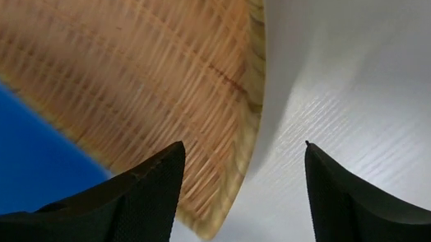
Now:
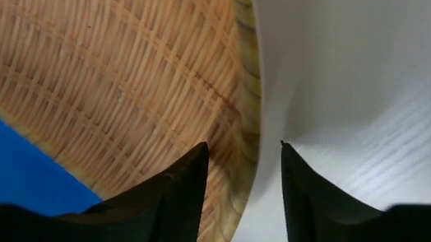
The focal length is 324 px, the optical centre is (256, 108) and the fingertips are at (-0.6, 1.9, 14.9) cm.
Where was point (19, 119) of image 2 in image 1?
[46, 107]
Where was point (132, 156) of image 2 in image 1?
[146, 139]
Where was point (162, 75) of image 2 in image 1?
[179, 67]
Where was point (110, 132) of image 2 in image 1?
[128, 119]
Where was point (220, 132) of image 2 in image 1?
[228, 110]
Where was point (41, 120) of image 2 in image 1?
[65, 108]
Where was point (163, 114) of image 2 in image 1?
[177, 101]
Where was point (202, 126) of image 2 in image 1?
[212, 108]
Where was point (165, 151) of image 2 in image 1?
[177, 132]
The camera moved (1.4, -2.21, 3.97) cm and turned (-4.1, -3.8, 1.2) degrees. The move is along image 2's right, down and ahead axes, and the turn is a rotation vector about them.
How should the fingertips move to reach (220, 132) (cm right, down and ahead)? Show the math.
Match in image 1: (228, 110)
Lens distortion: small
Corrected for the turn = (228, 110) rotated by (4.1, 3.8, -1.2) degrees = (249, 87)
Shift in y = 87 - 132 = -45 px
Pixels from centre = 87 - 108 = -21 px
Depth = (focal length * move down - pixels from centre * move ahead) / shift = (324 * (-2.21) - (-21) * 3.97) / (-45) = (-716.04 - (-83.37)) / (-45) = -632.67 / (-45) = 14.1 cm
Right of the camera = (x - centre x) * depth / focal length = (220 - 256) * 14.1 / 324 = -1.6 cm
Down from the camera = (y - centre y) * depth / focal length = (132 - 108) * 14.1 / 324 = 1.0 cm
From the fingertips = (right, down, depth) - fingertips = (-1.6, 1.0, 14.1) - (-0.6, 1.9, 14.9) = (-1.0, -0.9, -0.8) cm
Would the fingertips close on that exact spot? maybe
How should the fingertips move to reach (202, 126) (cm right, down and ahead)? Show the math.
Match in image 1: (212, 108)
Lens distortion: small
Corrected for the turn = (212, 108) rotated by (4.1, 3.8, -1.2) degrees = (233, 86)
Shift in y = 86 - 126 = -40 px
Pixels from centre = 86 - 108 = -22 px
Depth = (focal length * move down - pixels from centre * move ahead) / shift = (324 * (-2.21) - (-22) * 3.97) / (-40) = (-716.04 - (-87.34)) / (-40) = -628.7 / (-40) = 15.7 cm
Right of the camera = (x - centre x) * depth / focal length = (202 - 256) * 15.7 / 324 = -2.6 cm
Down from the camera = (y - centre y) * depth / focal length = (126 - 108) * 15.7 / 324 = 0.9 cm
From the fingertips = (right, down, depth) - fingertips = (-2.6, 0.9, 15.7) - (-0.6, 1.9, 14.9) = (-2.0, -1.0, 0.8) cm
Would the fingertips close on that exact spot? maybe
